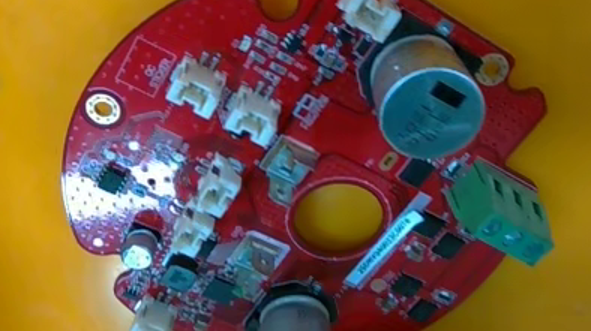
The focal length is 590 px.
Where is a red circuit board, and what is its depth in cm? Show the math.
Pixel: (161, 156)
Endpoints: (79, 97), (445, 202)
Size in pixels = sqrt((445 - 79)^2 + (202 - 97)^2) = 381 px
True size: about 7.2 cm
Distance from the camera = focal length * true size / size in pixels = 590 * 7.2 / 381 = 11.1 cm
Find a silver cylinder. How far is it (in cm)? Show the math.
Pixel: (420, 96)
Endpoints: (412, 36), (442, 155)
Size in pixels = sqrt((442 - 412)^2 + (155 - 36)^2) = 123 px
True size: about 2.0 cm
Distance from the camera = focal length * true size / size in pixels = 590 * 2.0 / 123 = 9.6 cm
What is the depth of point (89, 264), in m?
0.139
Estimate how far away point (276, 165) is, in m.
0.110
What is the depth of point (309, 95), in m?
0.105
